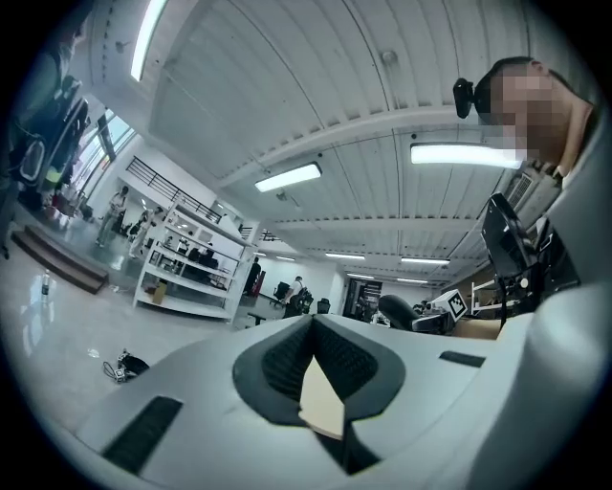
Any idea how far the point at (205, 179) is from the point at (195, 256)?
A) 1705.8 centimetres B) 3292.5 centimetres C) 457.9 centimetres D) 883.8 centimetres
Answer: C)
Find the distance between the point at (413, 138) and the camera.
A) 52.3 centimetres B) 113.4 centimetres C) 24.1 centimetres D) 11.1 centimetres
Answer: B)
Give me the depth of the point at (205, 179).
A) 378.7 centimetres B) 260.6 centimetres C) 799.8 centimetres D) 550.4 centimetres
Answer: B)
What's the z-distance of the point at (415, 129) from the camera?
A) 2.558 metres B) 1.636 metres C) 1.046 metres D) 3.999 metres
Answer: C)
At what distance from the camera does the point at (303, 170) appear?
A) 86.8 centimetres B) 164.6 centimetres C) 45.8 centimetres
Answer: B)
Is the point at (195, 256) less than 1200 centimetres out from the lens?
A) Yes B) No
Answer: A)
